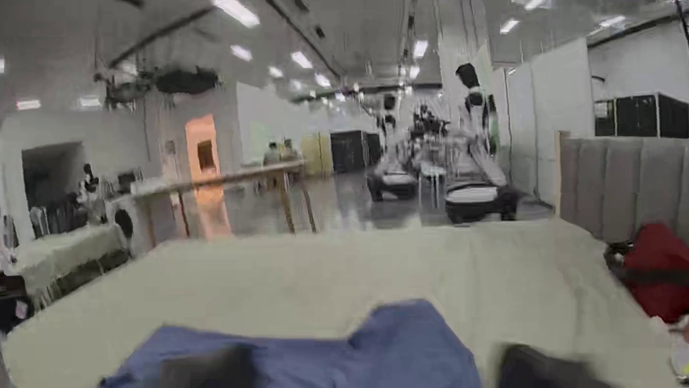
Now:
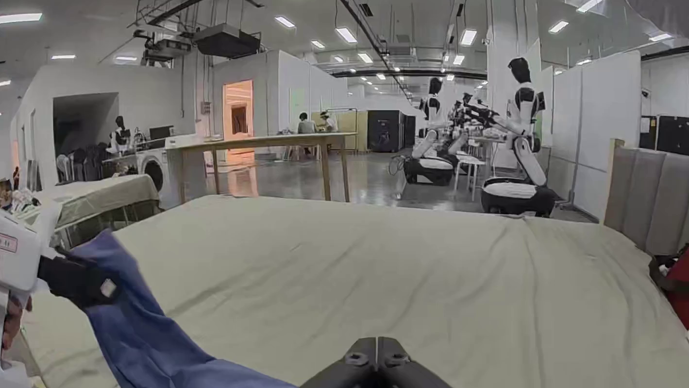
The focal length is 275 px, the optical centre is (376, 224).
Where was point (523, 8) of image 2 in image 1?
[470, 12]
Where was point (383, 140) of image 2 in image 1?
[349, 161]
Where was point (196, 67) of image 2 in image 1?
[157, 107]
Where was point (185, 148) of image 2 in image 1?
[149, 194]
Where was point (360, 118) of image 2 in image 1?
[324, 142]
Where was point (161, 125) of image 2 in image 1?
[128, 169]
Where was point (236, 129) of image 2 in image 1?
[203, 165]
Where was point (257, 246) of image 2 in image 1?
[213, 288]
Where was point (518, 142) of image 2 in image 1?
[473, 147]
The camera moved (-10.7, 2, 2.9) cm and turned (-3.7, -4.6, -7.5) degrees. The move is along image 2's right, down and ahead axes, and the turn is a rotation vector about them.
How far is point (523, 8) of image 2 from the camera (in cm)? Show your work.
Same point in image 1: (470, 12)
Lens distortion: too large to triangulate
Depth by eye ≈ 410.1 cm
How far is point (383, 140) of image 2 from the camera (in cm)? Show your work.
Same point in image 1: (349, 161)
Lens distortion: small
With the camera's turn undone = (349, 161) rotated by (3.7, 4.6, 7.5) degrees = (381, 141)
Disparity in x = 381 − 383 = -2 px, too small to triangulate
Depth by eye ≈ 792.0 cm
